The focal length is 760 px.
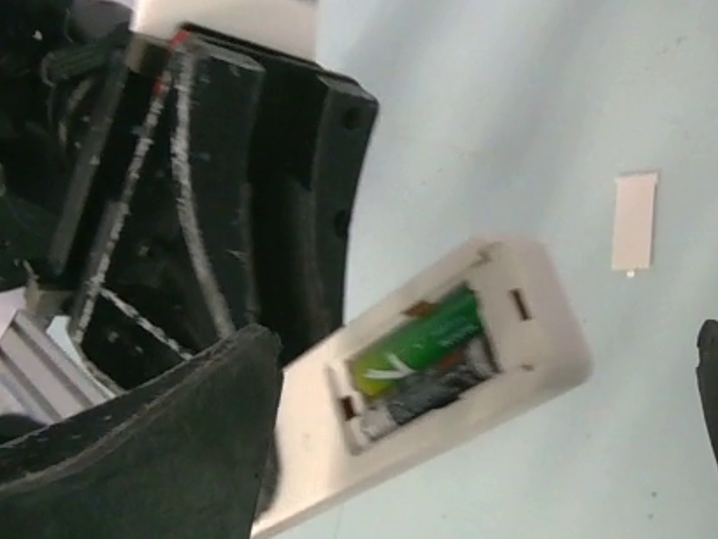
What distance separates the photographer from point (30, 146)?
0.298 metres

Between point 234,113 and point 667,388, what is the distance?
0.960 feet

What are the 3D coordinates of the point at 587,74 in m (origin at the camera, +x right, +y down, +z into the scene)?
(0.156, -0.133, 0.495)

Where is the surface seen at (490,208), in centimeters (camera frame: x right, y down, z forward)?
(9.1, -4.2, 50.9)

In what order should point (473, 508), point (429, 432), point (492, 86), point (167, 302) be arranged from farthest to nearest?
point (492, 86) > point (473, 508) > point (167, 302) > point (429, 432)

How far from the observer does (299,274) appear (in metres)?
0.231

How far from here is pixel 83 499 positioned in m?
0.084

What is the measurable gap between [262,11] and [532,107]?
323 millimetres

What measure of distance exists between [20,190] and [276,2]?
12.3 centimetres

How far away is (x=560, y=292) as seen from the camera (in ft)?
0.512

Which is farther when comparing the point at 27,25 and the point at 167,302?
the point at 27,25

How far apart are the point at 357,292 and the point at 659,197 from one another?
23.0 centimetres

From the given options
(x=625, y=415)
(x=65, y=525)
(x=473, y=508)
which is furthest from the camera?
(x=473, y=508)

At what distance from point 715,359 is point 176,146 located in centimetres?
14.4

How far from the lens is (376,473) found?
17.7 cm

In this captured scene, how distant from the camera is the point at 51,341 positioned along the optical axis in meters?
0.784

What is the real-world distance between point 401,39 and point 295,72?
0.418 metres

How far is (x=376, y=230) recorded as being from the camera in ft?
1.870

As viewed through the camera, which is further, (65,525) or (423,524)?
(423,524)

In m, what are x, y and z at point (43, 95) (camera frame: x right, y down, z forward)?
(-0.109, -0.061, 0.285)

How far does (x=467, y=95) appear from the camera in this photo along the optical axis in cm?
55.7

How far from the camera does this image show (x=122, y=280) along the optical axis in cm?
23.1

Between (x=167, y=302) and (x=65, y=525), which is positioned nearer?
(x=65, y=525)
